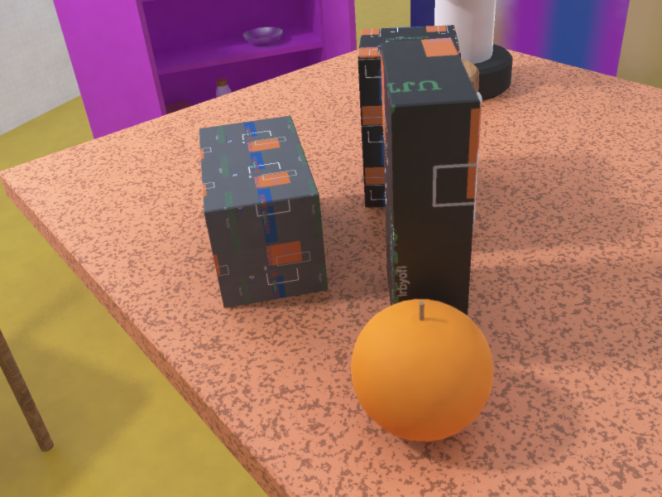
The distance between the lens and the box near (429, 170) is 32.4 cm.
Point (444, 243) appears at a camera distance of 34.8 cm.
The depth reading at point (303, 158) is 46.0 cm.
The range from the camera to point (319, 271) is 45.2 cm.
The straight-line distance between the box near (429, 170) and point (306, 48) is 159.2 cm.
